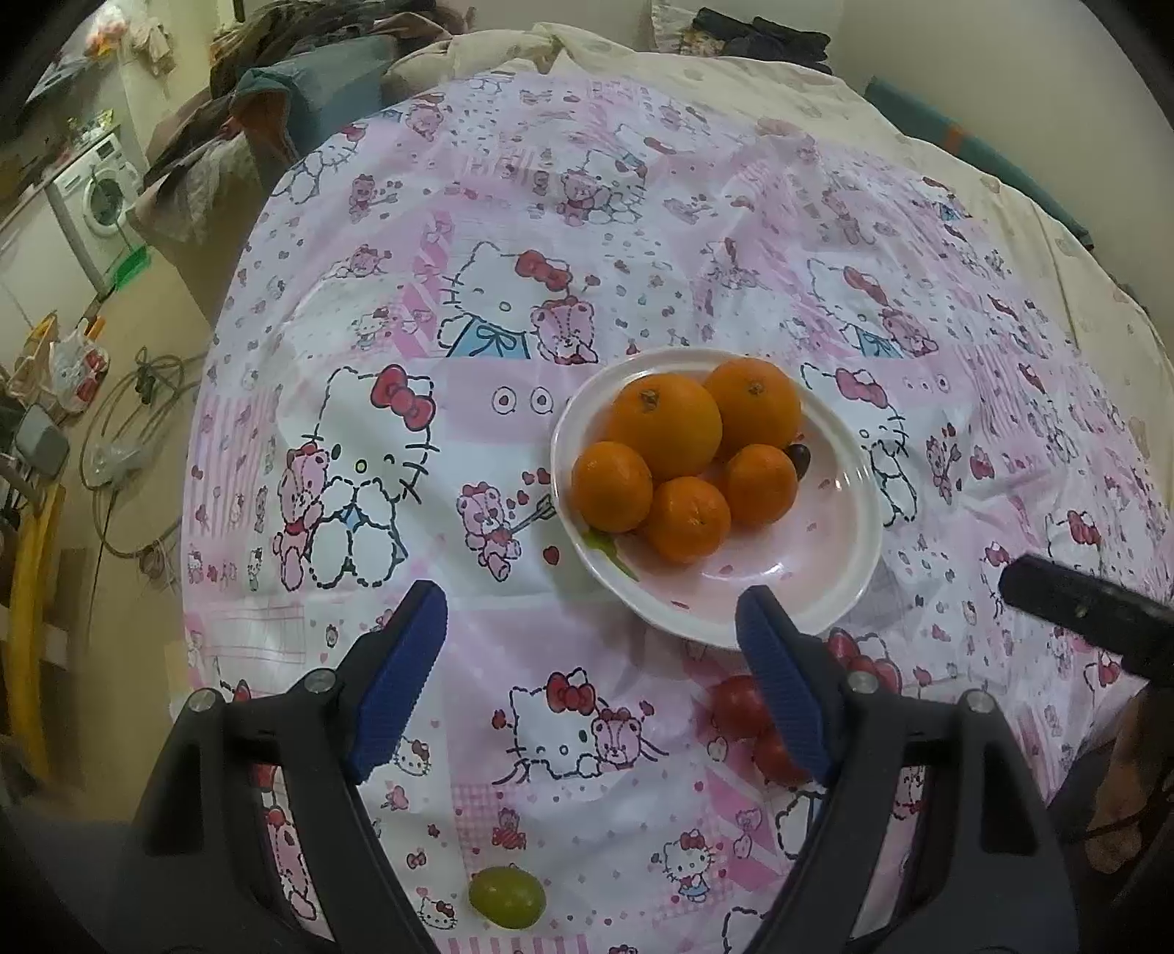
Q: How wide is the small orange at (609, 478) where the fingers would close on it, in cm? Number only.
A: 3.8
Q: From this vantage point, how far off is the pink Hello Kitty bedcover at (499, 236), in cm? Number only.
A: 34.0
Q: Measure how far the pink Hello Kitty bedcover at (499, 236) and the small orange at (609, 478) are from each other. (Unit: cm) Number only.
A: 25.6
